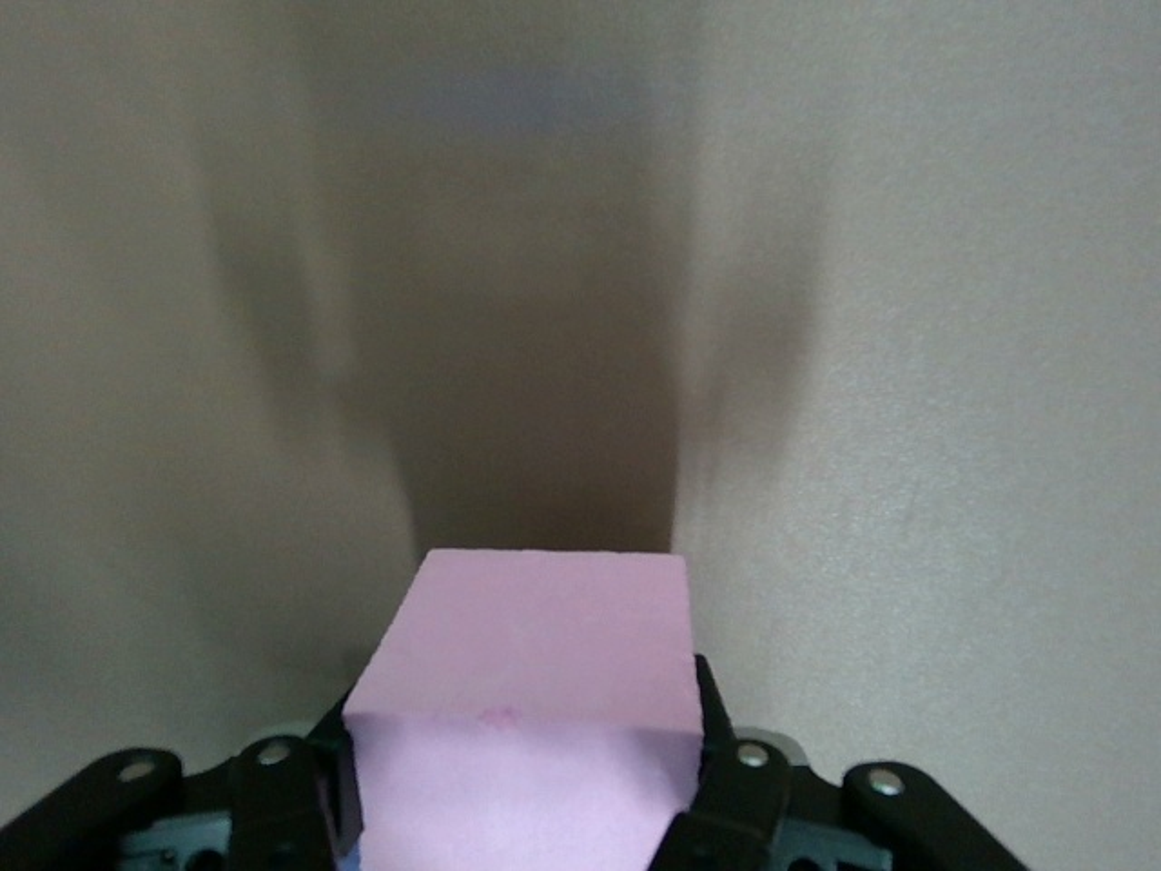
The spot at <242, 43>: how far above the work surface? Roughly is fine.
It's 0.00 meters up.
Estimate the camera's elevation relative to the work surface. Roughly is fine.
It's 0.16 meters up.
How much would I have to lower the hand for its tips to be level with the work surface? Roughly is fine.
The drop is 0.04 meters.
